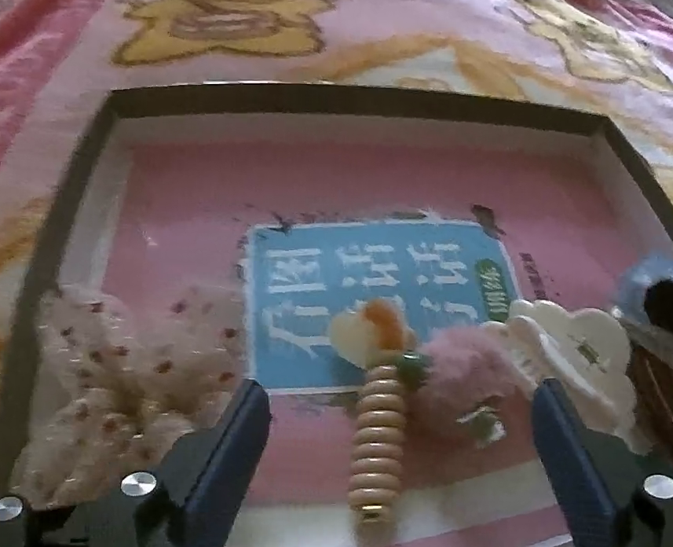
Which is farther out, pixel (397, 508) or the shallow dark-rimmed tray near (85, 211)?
The shallow dark-rimmed tray near (85, 211)
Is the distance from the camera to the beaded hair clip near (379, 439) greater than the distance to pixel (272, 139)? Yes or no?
No
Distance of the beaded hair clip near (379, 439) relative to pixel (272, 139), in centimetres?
17.0cm
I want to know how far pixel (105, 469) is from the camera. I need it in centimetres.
12.6cm
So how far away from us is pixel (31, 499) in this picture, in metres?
0.110m
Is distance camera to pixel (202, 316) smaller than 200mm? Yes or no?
Yes
